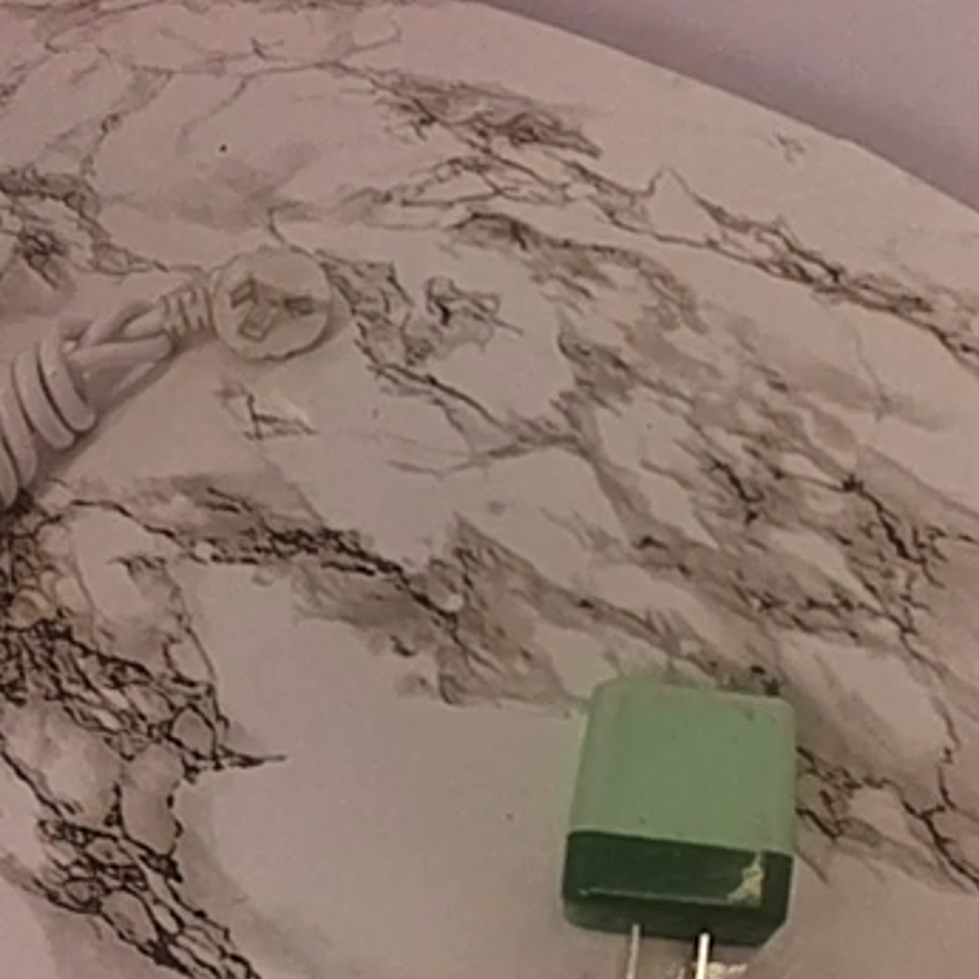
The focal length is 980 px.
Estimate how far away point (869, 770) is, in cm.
20.5
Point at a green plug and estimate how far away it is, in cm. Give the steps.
Location: (682, 835)
Edges: (571, 832), (791, 862)
Span in pixels = √((791 - 571)² + (862 - 832)²) = 222 px
True span ≈ 3.9 cm
Depth = focal length × true span / span in pixels = 980 × 3.9 / 222 = 17.2 cm
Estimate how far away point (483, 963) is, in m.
0.184
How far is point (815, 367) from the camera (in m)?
0.261
